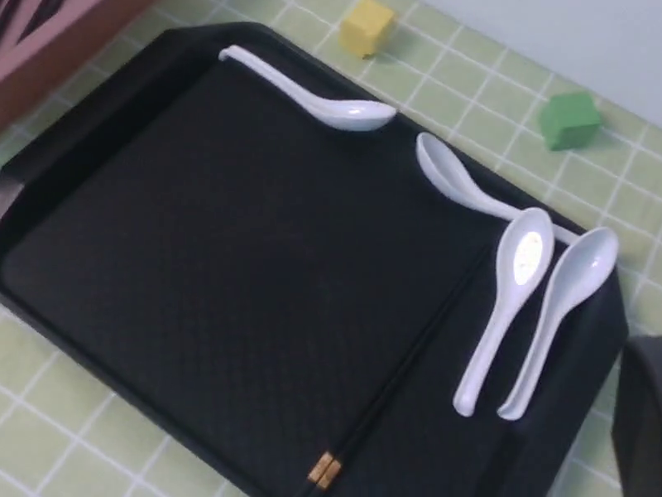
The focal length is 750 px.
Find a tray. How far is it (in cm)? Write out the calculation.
Location: (228, 247)
Edges: (186, 445), (413, 147)
Apparent span = sqrt((413 - 186)**2 + (445 - 147)**2) = 375 px
Real span ~ 27.6 cm
Distance from the camera = focal length * real span / apparent span = 750 * 27.6 / 375 = 55.2 cm
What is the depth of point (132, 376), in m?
0.49
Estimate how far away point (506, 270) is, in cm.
55.0
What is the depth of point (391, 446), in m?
0.49
